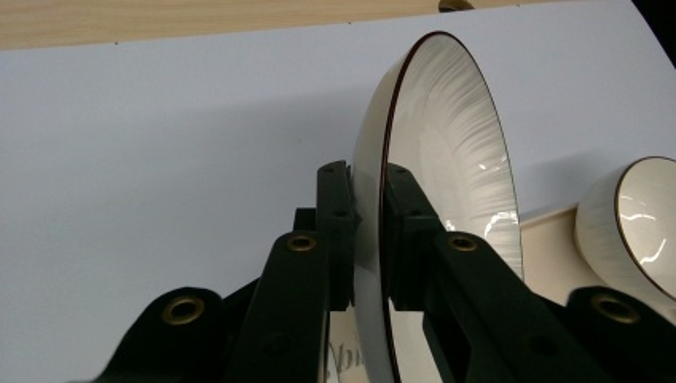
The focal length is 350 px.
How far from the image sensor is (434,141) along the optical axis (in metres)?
0.185

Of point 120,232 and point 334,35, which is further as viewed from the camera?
point 334,35

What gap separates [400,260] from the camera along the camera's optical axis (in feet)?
0.273

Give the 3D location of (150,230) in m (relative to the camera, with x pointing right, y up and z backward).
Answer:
(-0.128, -0.027, -0.235)

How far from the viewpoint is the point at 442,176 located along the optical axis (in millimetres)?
188

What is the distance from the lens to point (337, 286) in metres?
0.083

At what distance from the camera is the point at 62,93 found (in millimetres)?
249

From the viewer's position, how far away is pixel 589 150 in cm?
34.8

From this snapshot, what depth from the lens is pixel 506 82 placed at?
1.136 ft

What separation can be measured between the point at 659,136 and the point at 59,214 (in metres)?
0.563

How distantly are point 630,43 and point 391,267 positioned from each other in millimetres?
511

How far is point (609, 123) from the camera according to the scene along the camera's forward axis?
1.200 feet

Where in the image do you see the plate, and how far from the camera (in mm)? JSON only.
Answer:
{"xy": [458, 160], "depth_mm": 193}

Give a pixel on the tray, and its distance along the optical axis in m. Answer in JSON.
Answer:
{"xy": [550, 246], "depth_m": 0.300}

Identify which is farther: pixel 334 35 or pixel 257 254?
pixel 334 35

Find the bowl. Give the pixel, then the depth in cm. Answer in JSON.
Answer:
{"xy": [630, 222], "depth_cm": 31.6}

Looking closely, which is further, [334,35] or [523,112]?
[523,112]

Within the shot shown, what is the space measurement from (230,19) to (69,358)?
0.292m

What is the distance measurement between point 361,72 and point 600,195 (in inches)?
8.55

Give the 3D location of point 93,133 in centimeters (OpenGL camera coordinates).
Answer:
(-17.5, 4.2, -24.5)
